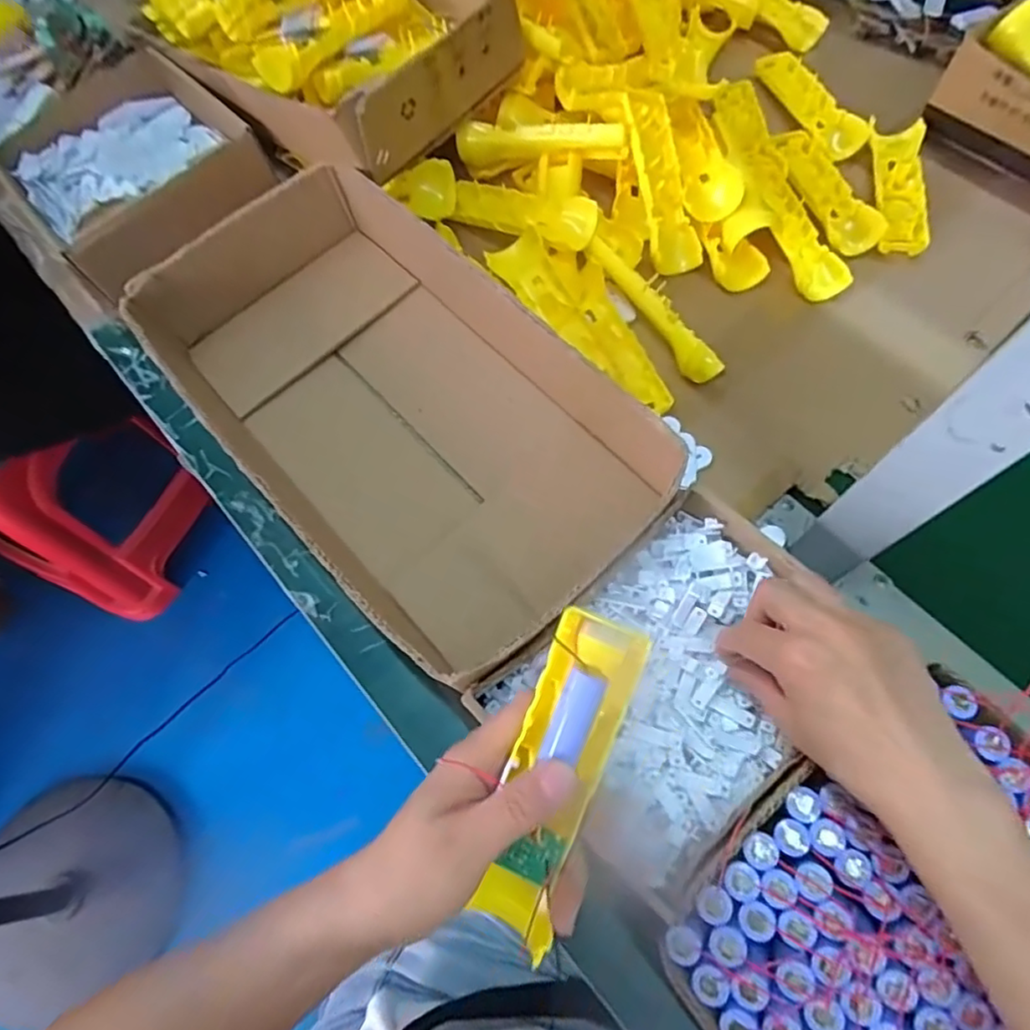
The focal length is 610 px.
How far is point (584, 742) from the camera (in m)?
0.273
